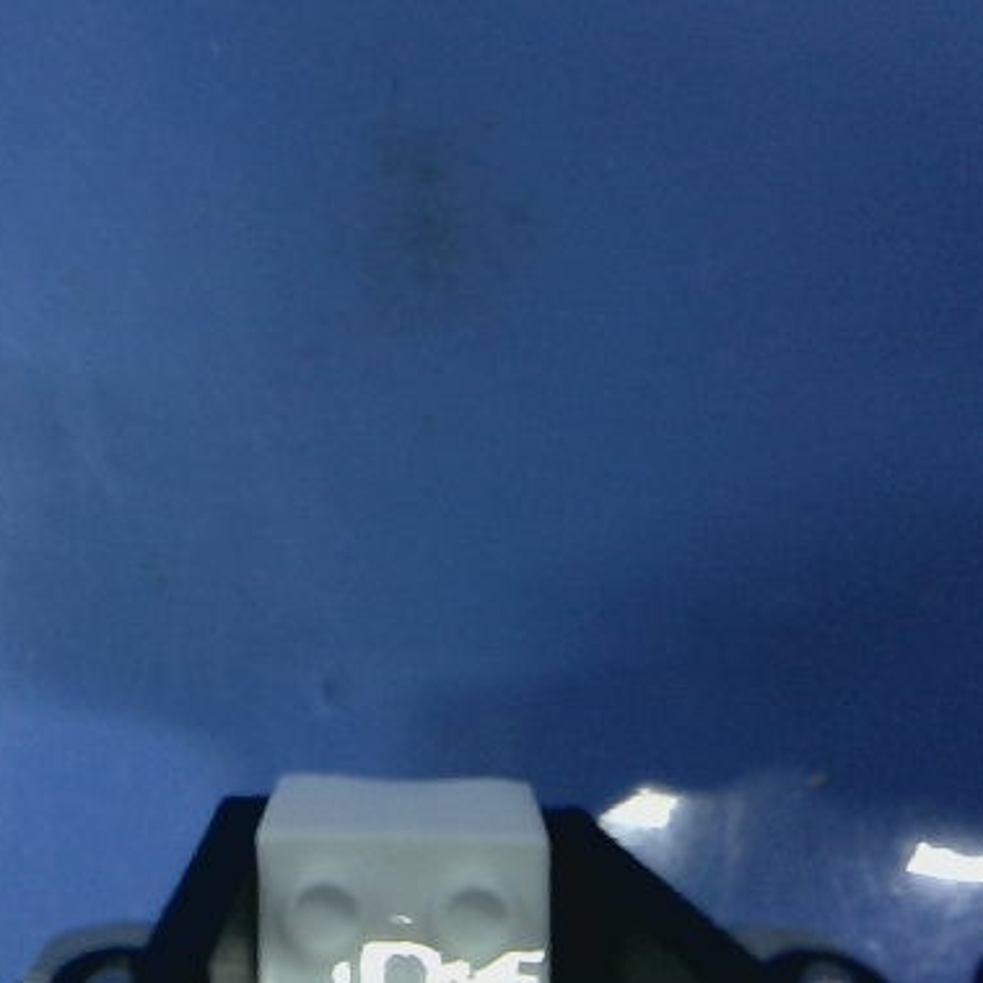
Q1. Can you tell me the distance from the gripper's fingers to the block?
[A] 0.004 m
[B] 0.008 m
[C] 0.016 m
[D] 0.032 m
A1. D

